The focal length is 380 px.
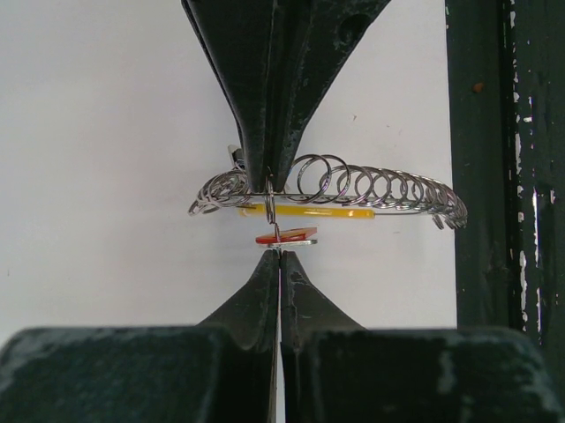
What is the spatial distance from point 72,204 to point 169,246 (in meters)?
0.144

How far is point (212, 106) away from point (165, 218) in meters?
0.118

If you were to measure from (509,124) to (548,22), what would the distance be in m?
0.067

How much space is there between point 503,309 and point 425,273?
0.188 feet

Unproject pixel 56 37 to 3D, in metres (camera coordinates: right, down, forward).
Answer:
(-0.260, -0.201, 0.437)

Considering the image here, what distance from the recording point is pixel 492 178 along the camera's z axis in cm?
26.5

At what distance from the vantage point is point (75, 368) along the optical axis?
0.031m

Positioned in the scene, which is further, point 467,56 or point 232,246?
point 232,246

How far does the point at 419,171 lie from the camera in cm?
28.0

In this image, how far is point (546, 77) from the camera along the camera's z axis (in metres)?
0.245

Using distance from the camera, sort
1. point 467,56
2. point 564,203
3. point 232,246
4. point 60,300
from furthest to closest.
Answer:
point 60,300
point 232,246
point 467,56
point 564,203

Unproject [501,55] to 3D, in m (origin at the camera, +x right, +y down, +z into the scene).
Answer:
(0.153, -0.109, 0.262)

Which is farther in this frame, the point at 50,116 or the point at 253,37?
the point at 50,116

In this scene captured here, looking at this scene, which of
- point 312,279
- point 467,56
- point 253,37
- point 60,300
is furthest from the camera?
point 60,300

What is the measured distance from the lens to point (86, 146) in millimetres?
420

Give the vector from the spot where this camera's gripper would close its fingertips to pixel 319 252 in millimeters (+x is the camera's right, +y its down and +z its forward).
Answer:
(31, 15, 164)

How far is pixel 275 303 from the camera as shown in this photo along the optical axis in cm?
9.2

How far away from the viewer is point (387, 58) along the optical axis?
0.944 feet

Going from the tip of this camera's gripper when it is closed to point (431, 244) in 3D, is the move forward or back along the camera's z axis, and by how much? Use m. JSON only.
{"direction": "forward", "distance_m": 0.129}

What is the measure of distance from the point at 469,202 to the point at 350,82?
5.05 inches

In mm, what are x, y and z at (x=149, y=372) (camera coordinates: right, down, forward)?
(-11, 13, 31)

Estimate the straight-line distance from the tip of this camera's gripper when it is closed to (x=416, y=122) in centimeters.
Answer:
18.5

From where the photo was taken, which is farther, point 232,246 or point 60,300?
point 60,300

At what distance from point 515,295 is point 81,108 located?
1.481ft

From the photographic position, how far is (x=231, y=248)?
347 mm

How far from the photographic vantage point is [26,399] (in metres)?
0.030

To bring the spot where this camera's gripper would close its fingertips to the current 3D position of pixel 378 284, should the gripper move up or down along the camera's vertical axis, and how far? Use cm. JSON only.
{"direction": "down", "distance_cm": 3.8}
